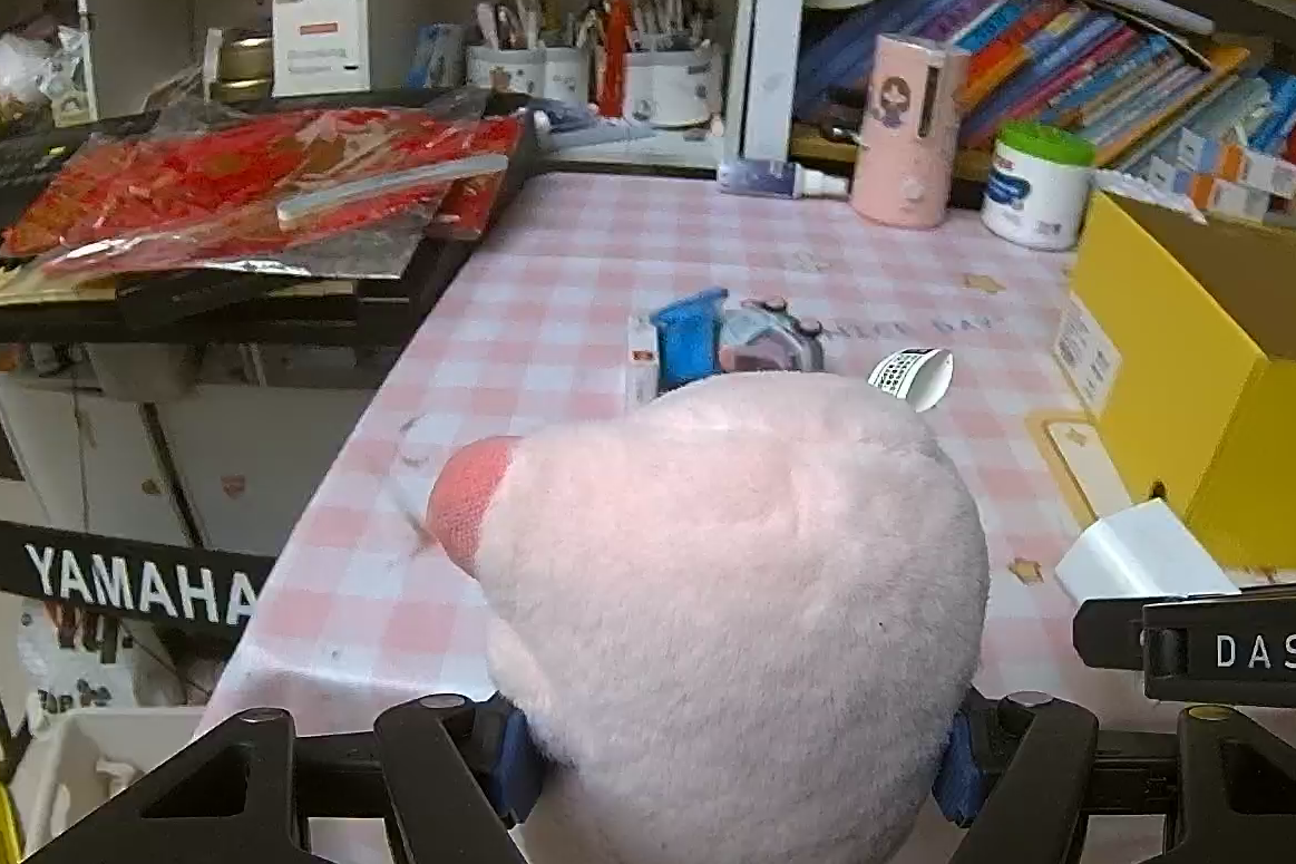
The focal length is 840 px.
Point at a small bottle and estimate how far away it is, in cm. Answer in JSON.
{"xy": [741, 176], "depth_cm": 73.3}
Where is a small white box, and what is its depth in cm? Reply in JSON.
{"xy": [321, 50], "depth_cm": 75.6}
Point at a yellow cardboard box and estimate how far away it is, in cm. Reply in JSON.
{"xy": [1255, 372], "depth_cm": 31.1}
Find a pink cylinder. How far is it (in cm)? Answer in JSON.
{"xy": [915, 80], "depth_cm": 64.1}
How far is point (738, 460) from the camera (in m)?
0.106
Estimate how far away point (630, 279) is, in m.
0.577
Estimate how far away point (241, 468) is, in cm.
106.3
